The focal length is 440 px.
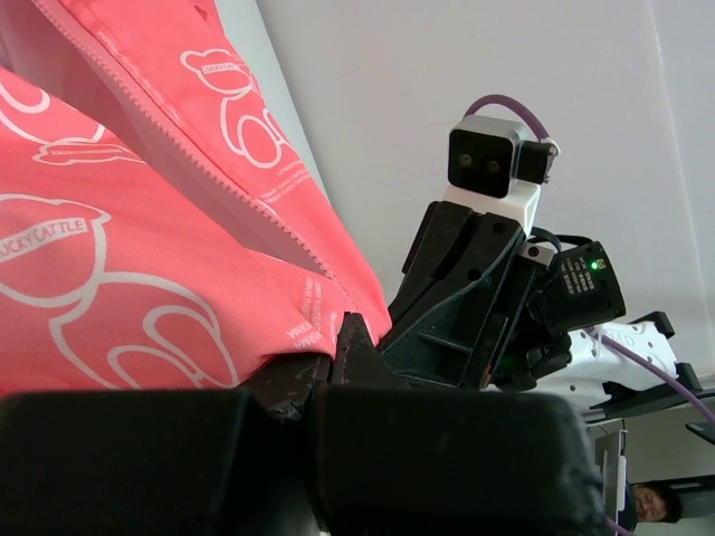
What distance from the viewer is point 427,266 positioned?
24.5cm

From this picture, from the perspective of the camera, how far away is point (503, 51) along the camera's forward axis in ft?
2.199

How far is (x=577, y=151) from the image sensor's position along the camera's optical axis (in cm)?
69.0

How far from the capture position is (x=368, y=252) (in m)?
0.811

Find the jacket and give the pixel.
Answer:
(135,257)

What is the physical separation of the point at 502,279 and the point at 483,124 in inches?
3.95

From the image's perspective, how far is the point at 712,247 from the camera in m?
0.701

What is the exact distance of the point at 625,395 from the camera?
0.492 meters

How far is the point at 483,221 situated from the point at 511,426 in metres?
0.233

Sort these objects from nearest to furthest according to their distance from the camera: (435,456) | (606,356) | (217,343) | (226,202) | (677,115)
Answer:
(435,456), (217,343), (226,202), (606,356), (677,115)

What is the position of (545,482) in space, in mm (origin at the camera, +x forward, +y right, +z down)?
(30, 13, 15)

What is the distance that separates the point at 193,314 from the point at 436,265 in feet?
0.545

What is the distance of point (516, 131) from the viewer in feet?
0.869

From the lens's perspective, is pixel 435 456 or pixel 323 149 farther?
pixel 323 149

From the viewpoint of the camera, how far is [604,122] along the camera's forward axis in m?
0.669

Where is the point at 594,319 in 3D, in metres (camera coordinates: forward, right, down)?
(0.306, 0.167, 0.033)

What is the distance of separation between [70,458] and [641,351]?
52.9 centimetres
